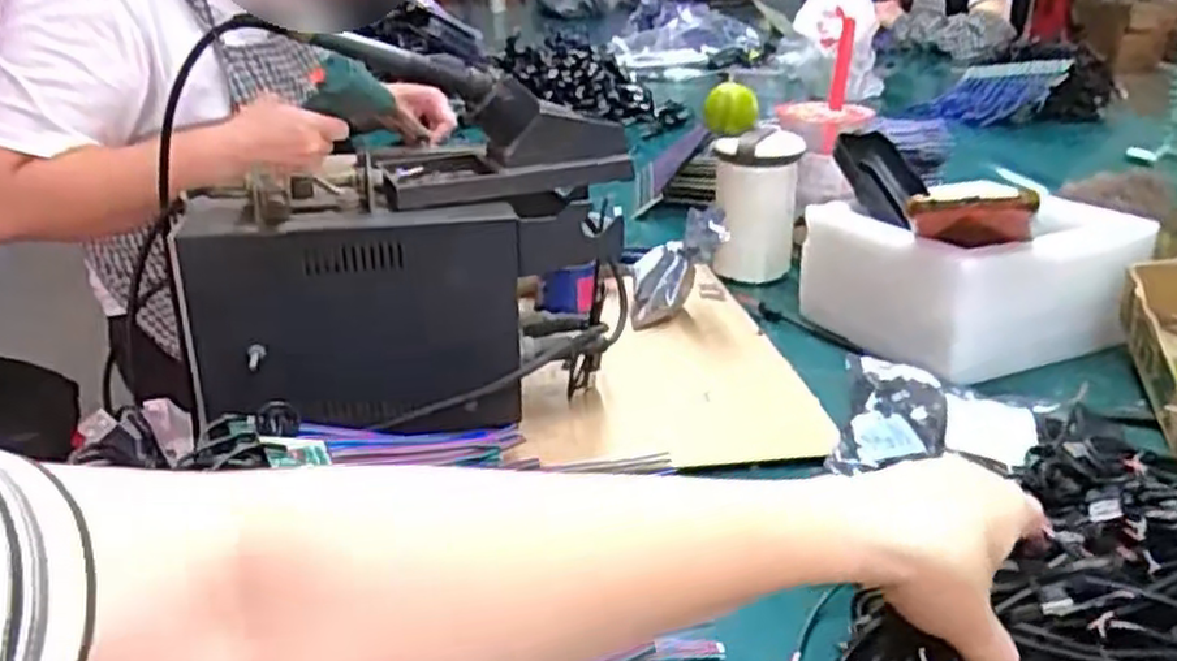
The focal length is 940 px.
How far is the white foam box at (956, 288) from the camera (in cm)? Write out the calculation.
Endpoints: (800, 270), (1153, 254)
True size ≈ 25.9 cm
Size in pixels = √((1153 - 800)² + (270 - 254)²) = 353 px
Distance from the camera = focal length × true size / size in pixels = 940 × 25.9 / 353 = 69.0 cm
